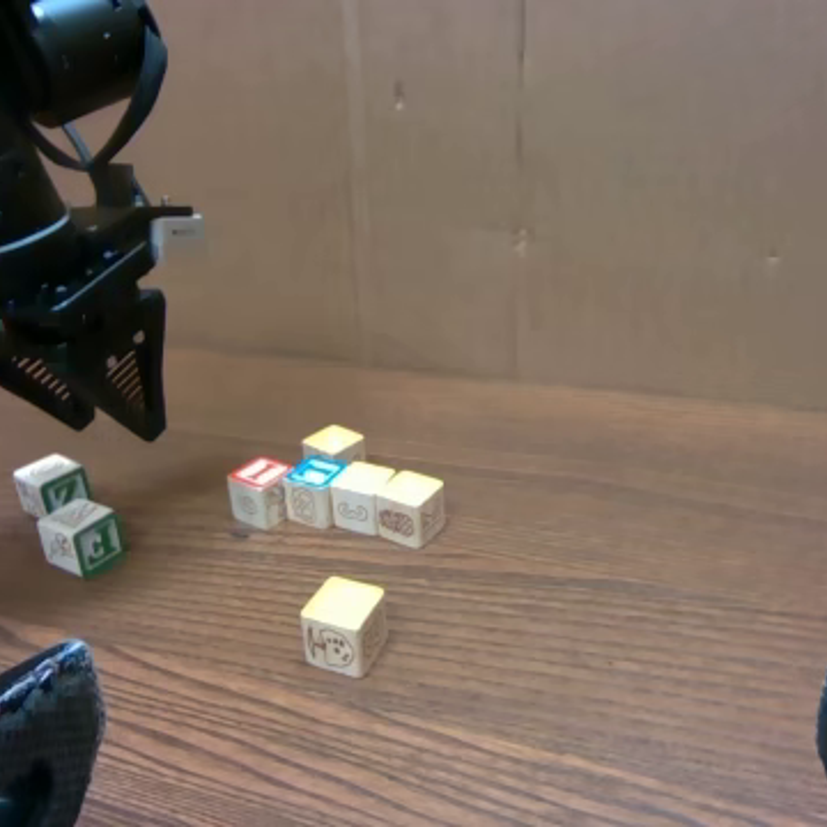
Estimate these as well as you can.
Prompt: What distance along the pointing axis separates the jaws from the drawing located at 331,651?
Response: approximately 19.3 cm

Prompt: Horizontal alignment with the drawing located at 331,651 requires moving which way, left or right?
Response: left

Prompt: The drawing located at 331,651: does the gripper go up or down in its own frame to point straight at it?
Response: down

